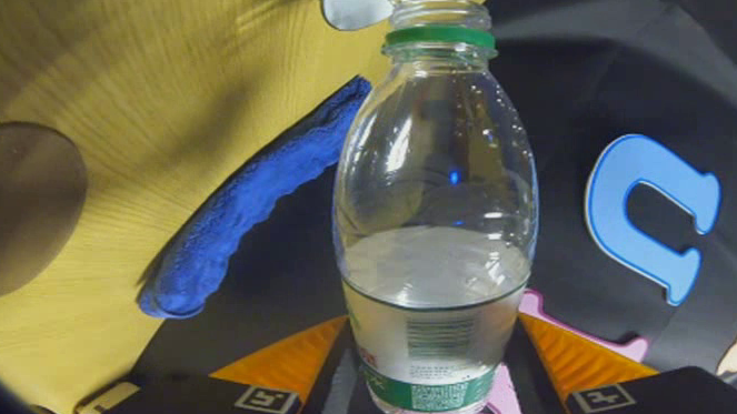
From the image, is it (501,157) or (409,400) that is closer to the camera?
(501,157)

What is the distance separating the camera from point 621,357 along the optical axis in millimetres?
77

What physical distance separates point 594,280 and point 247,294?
47.8 centimetres

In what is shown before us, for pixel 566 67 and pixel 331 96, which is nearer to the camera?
pixel 331 96

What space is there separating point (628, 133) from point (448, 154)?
581mm

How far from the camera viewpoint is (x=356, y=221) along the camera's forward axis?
3.96 inches

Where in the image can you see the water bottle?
(436, 224)

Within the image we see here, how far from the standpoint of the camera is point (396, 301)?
0.097 metres

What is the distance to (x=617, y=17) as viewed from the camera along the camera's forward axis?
0.373 metres

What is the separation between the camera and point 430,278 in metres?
0.093

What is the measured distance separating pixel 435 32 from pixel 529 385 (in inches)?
5.16

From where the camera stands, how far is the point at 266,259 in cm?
42.4

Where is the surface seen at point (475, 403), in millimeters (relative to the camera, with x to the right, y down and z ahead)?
(42, 100, 119)

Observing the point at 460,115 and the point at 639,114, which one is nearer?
the point at 460,115

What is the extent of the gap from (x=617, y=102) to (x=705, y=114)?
23.5 cm

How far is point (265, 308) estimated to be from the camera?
40.3 cm

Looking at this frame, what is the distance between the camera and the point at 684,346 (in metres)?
0.327

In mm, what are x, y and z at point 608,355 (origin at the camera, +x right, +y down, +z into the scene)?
(79, 60, 81)
